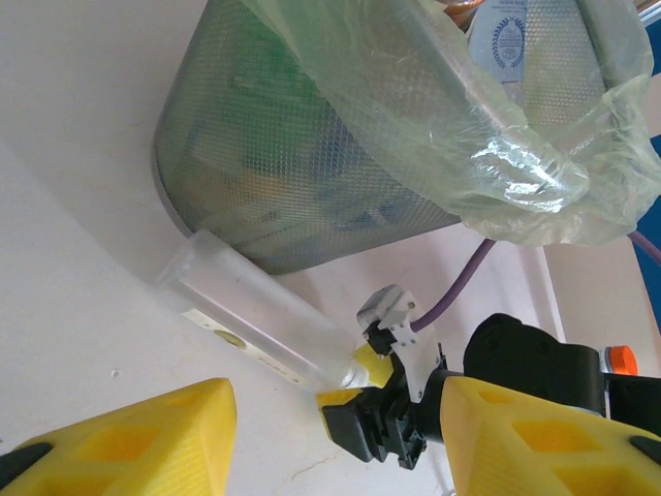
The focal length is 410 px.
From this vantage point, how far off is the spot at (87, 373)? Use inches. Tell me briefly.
Its depth is about 11 in.
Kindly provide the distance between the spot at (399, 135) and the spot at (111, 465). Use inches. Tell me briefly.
About 6 in, straight-line.
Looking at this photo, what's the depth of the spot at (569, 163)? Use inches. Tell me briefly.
6 in from the camera.
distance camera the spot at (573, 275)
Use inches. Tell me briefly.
Close to 31 in.
